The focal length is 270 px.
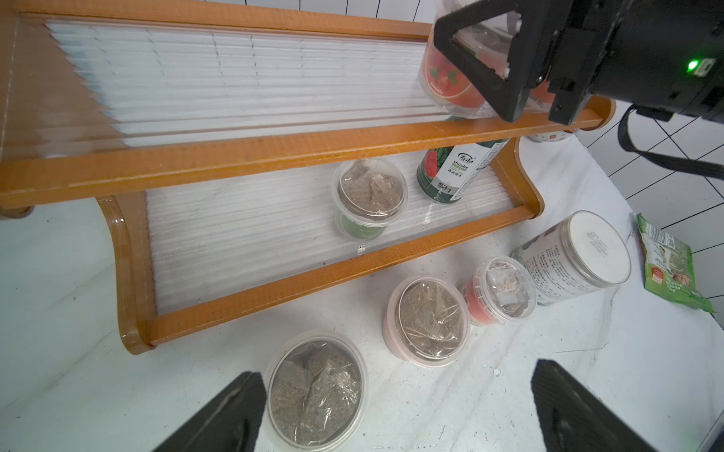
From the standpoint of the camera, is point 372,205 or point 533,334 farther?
point 533,334

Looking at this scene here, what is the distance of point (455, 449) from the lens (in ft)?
0.84

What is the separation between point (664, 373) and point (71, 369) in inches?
26.30

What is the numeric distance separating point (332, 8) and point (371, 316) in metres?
0.45

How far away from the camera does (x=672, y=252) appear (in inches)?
17.41

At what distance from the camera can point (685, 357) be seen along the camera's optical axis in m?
0.37

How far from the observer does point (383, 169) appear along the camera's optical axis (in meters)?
0.28

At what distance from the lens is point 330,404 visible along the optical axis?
0.20 metres

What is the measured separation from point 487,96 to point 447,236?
0.656 ft

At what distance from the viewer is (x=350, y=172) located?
0.27m

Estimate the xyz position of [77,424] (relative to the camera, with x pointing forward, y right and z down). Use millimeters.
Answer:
(211, -209, 137)

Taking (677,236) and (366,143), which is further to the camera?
(677,236)

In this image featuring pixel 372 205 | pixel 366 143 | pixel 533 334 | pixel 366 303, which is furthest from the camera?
pixel 533 334

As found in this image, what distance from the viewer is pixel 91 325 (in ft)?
0.78

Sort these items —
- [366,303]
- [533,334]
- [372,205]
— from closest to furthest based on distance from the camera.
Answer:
[372,205], [366,303], [533,334]

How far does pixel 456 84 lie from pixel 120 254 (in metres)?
0.29

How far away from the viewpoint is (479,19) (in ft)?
0.52

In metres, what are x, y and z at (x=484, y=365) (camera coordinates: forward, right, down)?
(0.298, 0.141, 0.151)

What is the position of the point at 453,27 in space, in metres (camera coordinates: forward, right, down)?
(0.164, 0.058, -0.116)

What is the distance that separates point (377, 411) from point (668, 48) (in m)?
0.30

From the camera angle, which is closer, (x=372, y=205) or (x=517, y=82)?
(x=517, y=82)

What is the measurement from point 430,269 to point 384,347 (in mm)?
107

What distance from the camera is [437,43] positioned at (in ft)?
0.58
